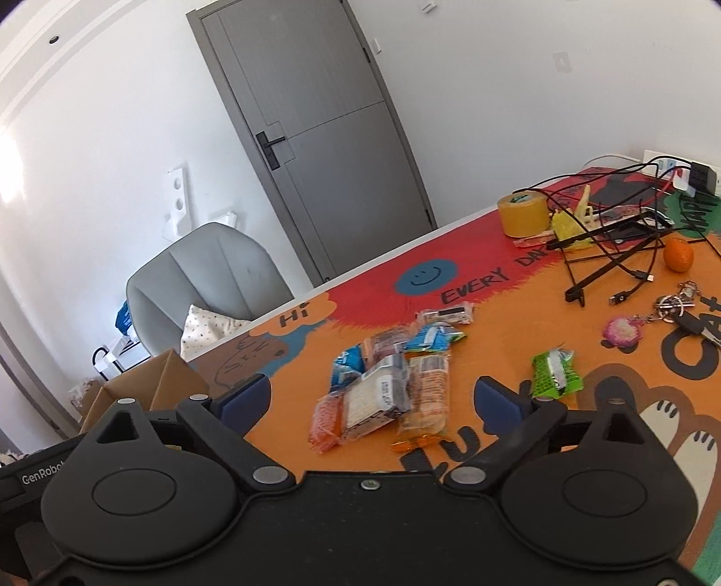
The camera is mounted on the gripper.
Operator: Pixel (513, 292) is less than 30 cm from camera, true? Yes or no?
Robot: no
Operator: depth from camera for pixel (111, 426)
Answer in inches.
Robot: Maybe 2.6 in.
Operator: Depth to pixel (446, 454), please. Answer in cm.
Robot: 23.8 cm or so.
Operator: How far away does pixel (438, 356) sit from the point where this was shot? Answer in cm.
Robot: The camera is 29.8 cm from pixel (438, 356).
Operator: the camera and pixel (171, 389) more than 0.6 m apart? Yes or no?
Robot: no
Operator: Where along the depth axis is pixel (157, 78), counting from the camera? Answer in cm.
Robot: Roughly 128.9 cm from the viewpoint.
